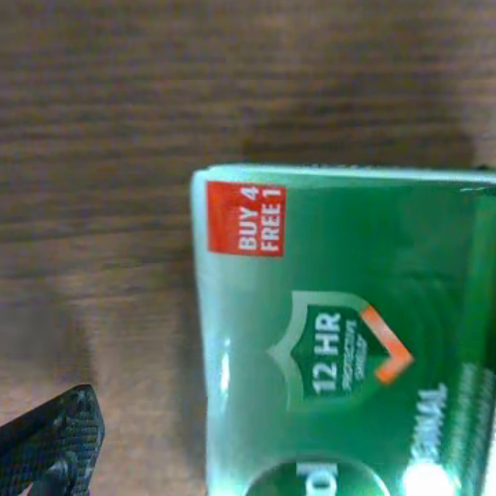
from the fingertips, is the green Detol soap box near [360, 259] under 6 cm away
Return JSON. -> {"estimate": true}
